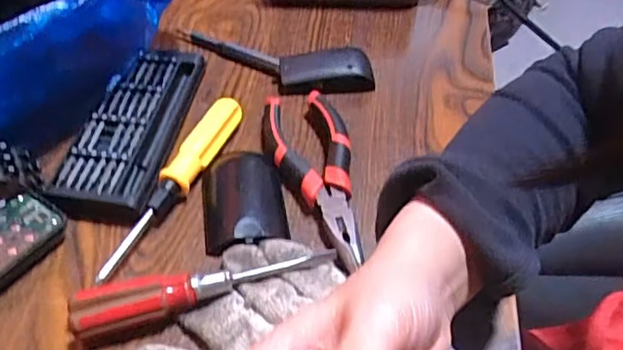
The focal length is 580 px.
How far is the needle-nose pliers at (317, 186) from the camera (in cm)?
35.9
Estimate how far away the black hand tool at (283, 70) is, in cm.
44.6
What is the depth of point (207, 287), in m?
0.30
